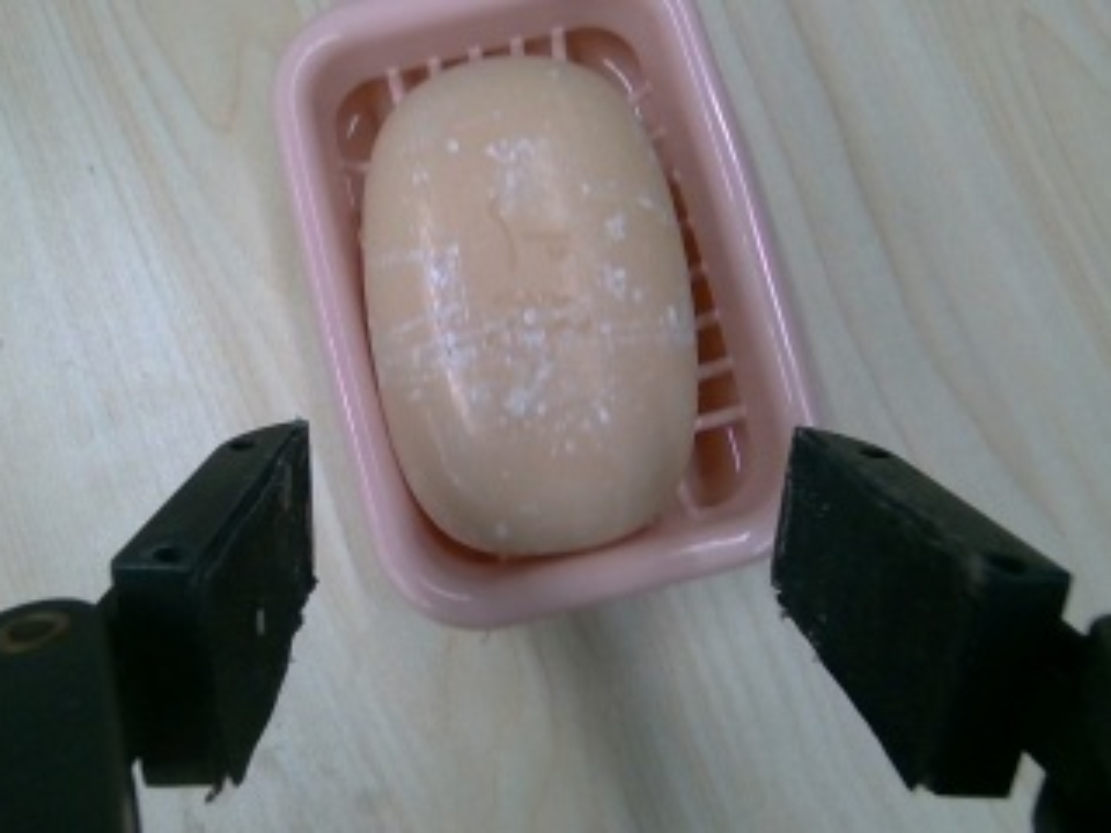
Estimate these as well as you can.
Input: The soap bar near (x=519, y=234) width (mm)?
Output: 56
Input: Okay, and how long is the soap bar near (x=519, y=234) (mm)?
Output: 89
